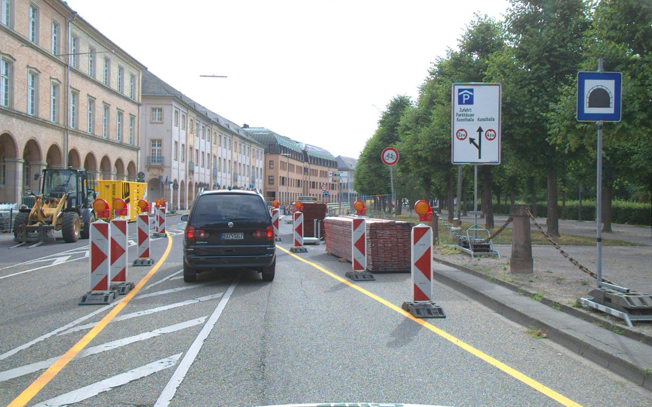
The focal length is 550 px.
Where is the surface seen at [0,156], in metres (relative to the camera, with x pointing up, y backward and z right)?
(2.66, -35.33, -21.30)

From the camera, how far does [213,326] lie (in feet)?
22.5

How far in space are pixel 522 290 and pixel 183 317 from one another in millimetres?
5074

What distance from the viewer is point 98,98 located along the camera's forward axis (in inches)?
1715

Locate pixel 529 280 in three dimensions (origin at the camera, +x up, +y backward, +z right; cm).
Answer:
(-128, -916, 331)

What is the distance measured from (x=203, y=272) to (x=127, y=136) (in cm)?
4347

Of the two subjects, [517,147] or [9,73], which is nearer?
[517,147]

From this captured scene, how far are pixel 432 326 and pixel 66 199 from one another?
58.4 feet

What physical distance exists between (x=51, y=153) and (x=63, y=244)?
21224 millimetres

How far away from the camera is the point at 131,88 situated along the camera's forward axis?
168 feet

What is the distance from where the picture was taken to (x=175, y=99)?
65.9m

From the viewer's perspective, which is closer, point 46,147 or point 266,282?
point 266,282

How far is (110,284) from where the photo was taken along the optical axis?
862 centimetres

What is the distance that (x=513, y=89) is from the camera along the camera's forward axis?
20.4 meters

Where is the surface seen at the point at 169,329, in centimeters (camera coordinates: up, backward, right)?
(-147, -655, -193)

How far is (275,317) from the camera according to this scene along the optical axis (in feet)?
24.3

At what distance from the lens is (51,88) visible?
35.4 m

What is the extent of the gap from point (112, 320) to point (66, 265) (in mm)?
7012

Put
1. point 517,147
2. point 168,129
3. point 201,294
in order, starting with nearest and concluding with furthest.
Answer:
point 201,294
point 517,147
point 168,129

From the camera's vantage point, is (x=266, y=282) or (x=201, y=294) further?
(x=266, y=282)

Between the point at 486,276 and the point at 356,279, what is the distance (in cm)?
250

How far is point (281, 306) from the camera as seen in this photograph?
808cm

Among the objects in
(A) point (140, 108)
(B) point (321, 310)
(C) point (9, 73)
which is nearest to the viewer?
(B) point (321, 310)
